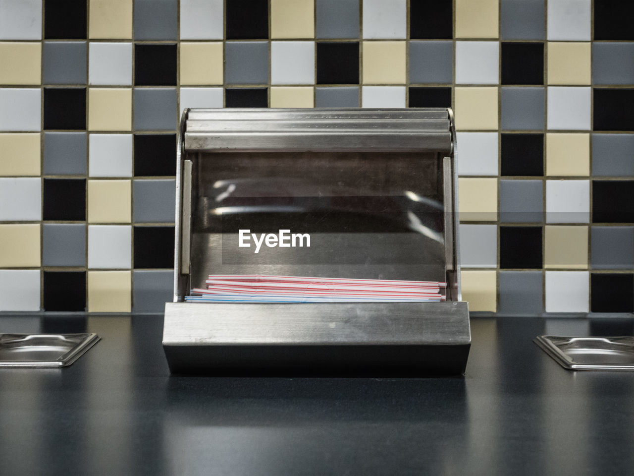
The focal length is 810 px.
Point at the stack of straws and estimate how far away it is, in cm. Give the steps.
Location: (312, 289)
Opposite edges: (192, 289), (446, 285)
Apparent size = sqrt((446 - 192)^2 + (289 - 285)^2) = 254 px
Physical size ≈ 21.7 cm
Depth = focal length * physical size / apparent size = 810 * 21.7 / 254 = 69.2 cm
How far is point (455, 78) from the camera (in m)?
0.939
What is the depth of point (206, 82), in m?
0.942
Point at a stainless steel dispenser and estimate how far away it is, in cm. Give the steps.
Location: (348, 228)
Opposite edges: (176, 233), (457, 246)
Apparent size = sqrt((457 - 176)^2 + (246 - 233)^2) = 281 px
Physical size ≈ 25.2 cm
Depth = focal length * physical size / apparent size = 810 * 25.2 / 281 = 72.6 cm
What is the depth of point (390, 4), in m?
0.938
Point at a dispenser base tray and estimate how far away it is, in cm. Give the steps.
Location: (317, 339)
Opposite edges: (163, 337), (470, 339)
Apparent size = sqrt((470 - 163)^2 + (339 - 337)^2) = 307 px
Physical size ≈ 25.1 cm
Depth = focal length * physical size / apparent size = 810 * 25.1 / 307 = 66.2 cm
